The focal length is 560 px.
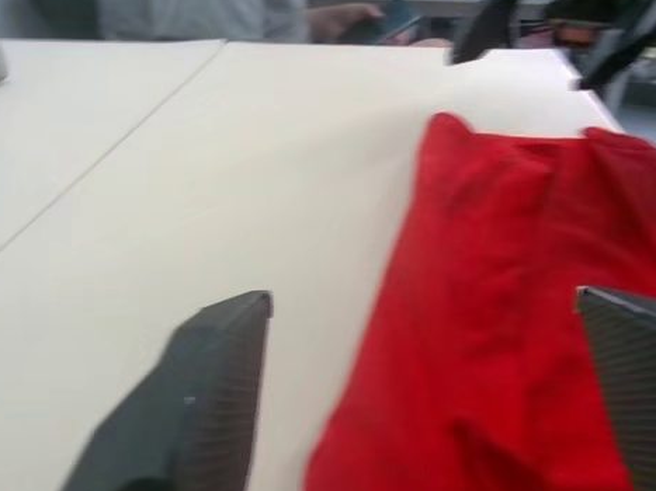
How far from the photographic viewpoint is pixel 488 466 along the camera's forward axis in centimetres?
17.7

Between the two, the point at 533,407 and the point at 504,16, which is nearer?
the point at 533,407

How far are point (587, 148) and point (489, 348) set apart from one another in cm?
20.0

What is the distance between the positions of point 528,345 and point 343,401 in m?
0.082

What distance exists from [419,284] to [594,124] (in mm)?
286

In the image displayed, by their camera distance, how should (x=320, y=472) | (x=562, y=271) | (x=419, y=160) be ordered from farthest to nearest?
1. (x=419, y=160)
2. (x=562, y=271)
3. (x=320, y=472)

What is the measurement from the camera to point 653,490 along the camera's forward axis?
0.071m

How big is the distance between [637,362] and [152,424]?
0.213 feet

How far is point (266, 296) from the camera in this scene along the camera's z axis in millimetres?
98

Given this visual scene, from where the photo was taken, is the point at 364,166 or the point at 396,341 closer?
the point at 396,341

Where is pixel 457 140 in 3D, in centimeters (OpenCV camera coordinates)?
(9.2, -7.4, 38.8)

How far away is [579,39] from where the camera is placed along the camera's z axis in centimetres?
32.6

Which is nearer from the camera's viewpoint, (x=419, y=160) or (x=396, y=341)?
(x=396, y=341)

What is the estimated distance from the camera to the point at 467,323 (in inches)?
9.39

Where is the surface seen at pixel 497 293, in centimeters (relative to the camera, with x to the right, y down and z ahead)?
(7.9, 2.3, 25.3)

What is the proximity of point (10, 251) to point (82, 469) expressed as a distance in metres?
0.310

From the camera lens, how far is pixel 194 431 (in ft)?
0.199

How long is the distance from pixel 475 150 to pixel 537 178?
0.061 meters

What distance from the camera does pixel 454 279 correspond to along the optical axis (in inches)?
10.30

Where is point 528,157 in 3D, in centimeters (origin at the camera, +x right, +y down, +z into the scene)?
(13.3, -5.8, 36.0)

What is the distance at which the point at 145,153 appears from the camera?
0.434 metres

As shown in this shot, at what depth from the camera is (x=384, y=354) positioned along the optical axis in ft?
0.747

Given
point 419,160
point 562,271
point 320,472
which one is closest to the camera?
point 320,472
